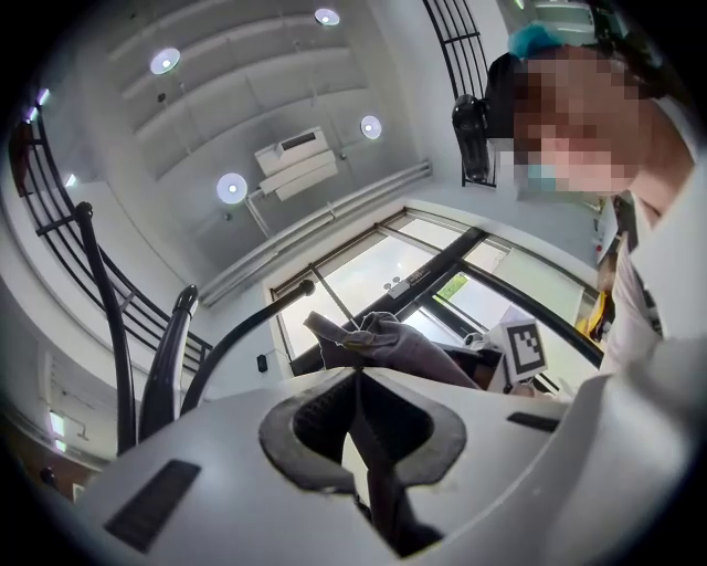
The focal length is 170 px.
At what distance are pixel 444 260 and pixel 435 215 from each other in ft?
4.821

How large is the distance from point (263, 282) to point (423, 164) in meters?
4.638

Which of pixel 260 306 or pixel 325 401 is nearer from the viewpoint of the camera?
pixel 325 401

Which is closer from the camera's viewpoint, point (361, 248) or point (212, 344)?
point (212, 344)

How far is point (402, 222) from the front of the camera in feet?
11.586

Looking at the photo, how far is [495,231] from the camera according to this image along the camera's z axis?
215.4 centimetres

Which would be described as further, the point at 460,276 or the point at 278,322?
the point at 278,322

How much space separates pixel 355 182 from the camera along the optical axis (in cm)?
388.8

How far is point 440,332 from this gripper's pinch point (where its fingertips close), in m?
1.832

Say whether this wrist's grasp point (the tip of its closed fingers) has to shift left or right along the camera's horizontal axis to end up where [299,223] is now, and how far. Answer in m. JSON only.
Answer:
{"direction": "left", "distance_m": 1.044}

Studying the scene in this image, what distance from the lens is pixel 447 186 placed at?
3.317m

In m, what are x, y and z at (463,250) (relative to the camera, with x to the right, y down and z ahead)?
(1.592, -0.500, 2.215)

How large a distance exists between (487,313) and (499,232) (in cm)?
150.5

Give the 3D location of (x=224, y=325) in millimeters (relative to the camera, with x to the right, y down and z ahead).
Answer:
(-2152, 682, 2281)

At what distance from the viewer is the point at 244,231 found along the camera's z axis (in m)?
3.173

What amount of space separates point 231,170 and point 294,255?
7.655 ft

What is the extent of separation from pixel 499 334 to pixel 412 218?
3.918 m

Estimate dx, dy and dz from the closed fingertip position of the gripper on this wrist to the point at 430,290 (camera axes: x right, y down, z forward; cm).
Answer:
(91.0, 2.4, 186.5)

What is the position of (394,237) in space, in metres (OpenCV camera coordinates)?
(0.742, -0.902, 3.105)

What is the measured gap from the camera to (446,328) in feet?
5.326

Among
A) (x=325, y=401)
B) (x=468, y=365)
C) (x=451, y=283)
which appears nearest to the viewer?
(x=325, y=401)

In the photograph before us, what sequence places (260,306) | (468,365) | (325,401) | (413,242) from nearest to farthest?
(325,401), (468,365), (260,306), (413,242)

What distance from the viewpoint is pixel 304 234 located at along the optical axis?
304.5 cm

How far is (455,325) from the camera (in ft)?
5.194

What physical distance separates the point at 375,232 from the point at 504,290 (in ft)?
8.573

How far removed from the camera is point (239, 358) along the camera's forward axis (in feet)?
5.692

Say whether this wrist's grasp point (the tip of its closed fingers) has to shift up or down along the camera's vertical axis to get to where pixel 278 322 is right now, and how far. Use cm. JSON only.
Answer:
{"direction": "down", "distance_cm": 51.6}
